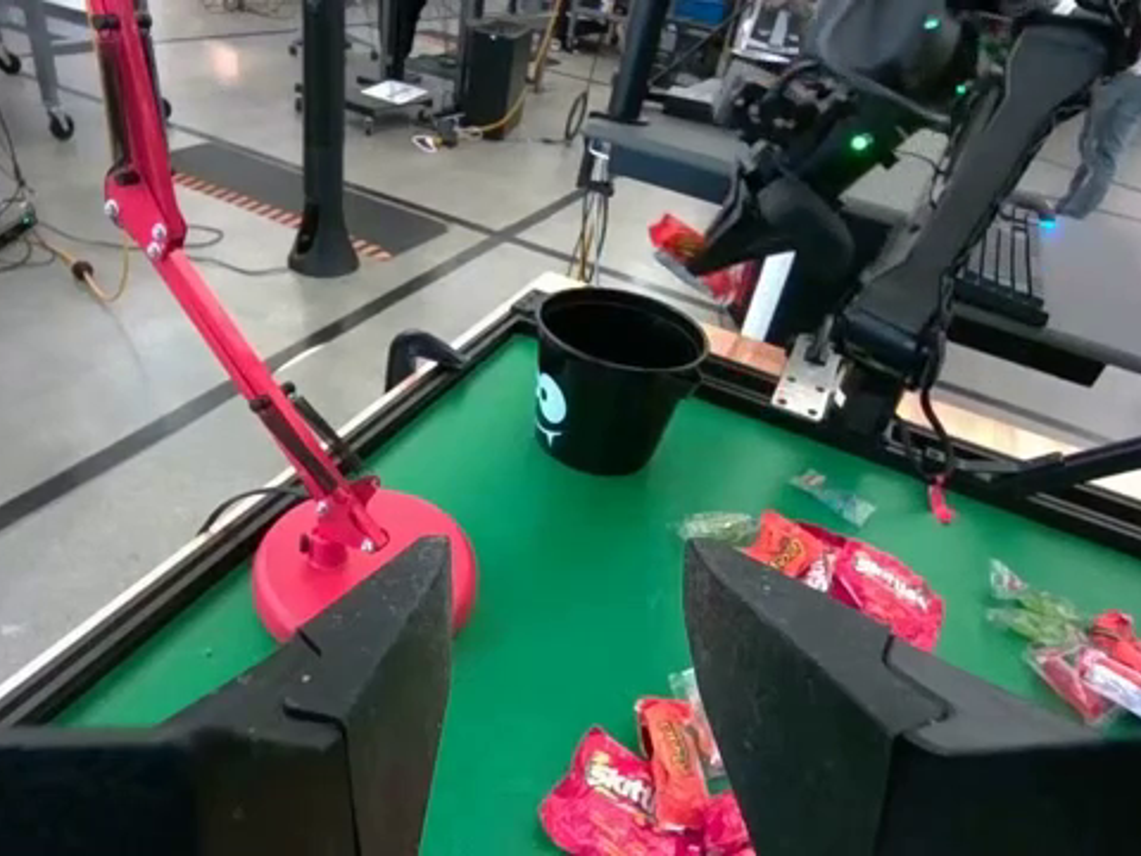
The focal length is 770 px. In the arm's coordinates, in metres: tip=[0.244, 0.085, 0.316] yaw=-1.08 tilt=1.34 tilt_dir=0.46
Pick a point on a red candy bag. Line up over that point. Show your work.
Red candy bag: pixel (666, 716)
Going straight down, the gripper lands: below the picture
Offset right in the picture ≈ 0.128 m
Offset up in the picture ≈ 0.206 m
Picture right, in the arm's axes = (cos(yaw), sin(yaw)) = (cos(-1.08), sin(-1.08)) = (0.471, -0.882)
Picture up, in the arm's axes = (-sin(yaw), cos(yaw)) = (0.882, 0.471)
Move = offset right * picture right + offset up * picture up = 0.128 * (0.471, -0.882) + 0.206 * (0.882, 0.471) = (0.242, -0.016) m
New position = tip + move = (0.244, 0.085) + (0.242, -0.016) = (0.486, 0.069) m
Distance to move = sqrt(0.242^2 + (-0.016)^2) = 0.243 m
Lined up before the move (within 0.02 m)? 0.243 >= 0.02, so no
